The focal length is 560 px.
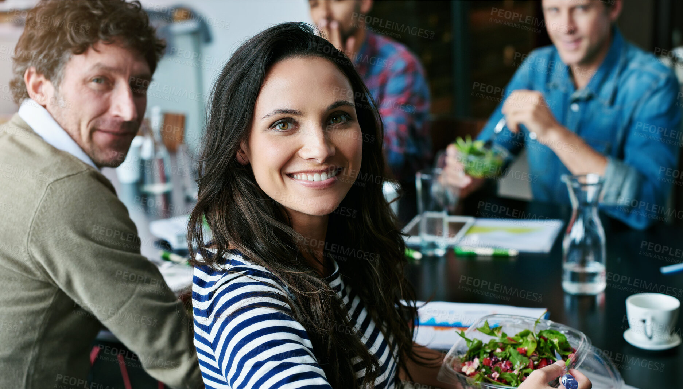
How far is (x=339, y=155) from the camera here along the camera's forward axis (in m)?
0.94

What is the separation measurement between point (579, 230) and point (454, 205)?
613 millimetres

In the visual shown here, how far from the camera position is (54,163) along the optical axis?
3.91 feet

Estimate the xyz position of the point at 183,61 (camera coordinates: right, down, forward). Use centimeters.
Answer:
(-114, -96, 406)

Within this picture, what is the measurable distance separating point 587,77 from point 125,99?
1.90 metres

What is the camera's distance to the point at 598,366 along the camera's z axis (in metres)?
1.05

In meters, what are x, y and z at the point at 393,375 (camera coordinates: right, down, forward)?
(0.10, 0.34, 1.05)

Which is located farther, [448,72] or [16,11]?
[448,72]

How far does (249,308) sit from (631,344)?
2.68 ft

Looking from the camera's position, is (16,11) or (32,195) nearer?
(32,195)

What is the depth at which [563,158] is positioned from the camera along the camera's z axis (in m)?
2.08

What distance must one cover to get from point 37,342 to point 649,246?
158 centimetres

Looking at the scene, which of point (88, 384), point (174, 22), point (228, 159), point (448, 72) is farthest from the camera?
point (448, 72)

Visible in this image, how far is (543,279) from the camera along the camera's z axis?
1.46 metres

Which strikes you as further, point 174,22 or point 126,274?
point 174,22

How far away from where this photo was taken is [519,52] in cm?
486

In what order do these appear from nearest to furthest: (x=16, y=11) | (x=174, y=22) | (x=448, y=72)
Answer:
(x=16, y=11), (x=174, y=22), (x=448, y=72)

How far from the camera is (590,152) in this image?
2.02 m

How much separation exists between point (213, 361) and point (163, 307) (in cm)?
37

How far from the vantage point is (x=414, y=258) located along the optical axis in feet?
5.50

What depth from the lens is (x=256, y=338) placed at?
75 centimetres

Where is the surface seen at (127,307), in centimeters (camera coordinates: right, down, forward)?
(-44, 23, 116)

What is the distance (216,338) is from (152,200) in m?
1.72
